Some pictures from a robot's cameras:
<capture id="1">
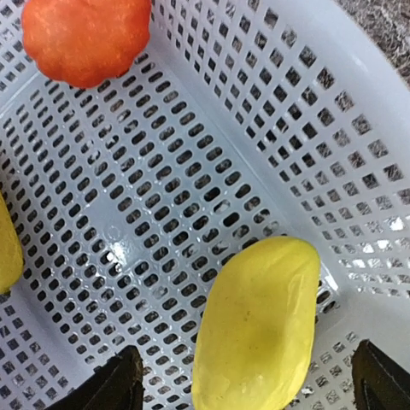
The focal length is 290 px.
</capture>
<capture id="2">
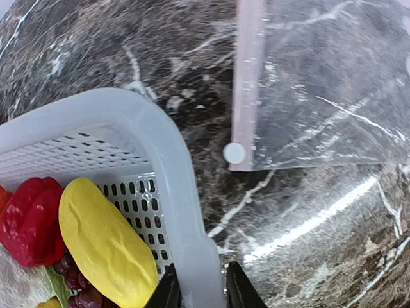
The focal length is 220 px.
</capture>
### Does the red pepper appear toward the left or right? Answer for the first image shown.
left

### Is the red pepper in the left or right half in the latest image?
left

